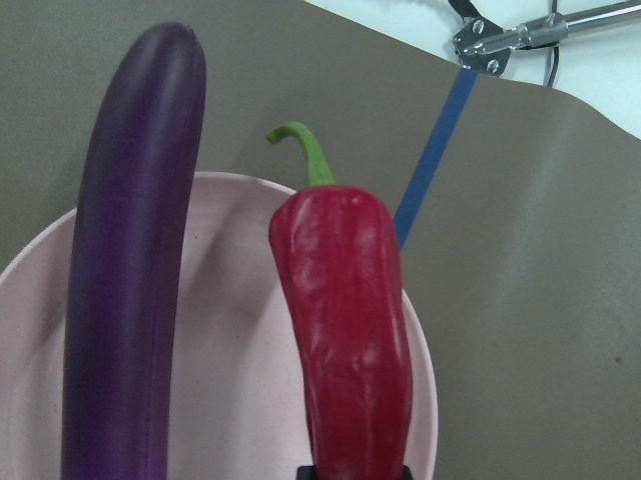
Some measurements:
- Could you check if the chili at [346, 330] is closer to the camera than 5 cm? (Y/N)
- N
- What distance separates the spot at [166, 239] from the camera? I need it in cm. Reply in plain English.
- The spot at [166, 239] appears at a camera distance of 17.5 cm.
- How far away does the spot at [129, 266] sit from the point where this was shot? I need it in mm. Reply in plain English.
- Measured from the camera, the spot at [129, 266] is 166 mm away.
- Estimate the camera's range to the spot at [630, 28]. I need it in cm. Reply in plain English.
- From the viewpoint of this photo, the spot at [630, 28] is 38.0 cm away.
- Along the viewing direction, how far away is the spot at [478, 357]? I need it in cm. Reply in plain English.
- The spot at [478, 357] appears at a camera distance of 21.9 cm.
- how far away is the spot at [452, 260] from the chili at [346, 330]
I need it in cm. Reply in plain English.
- A straight line from the chili at [346, 330] to the spot at [452, 260] would be 13.1 cm long.
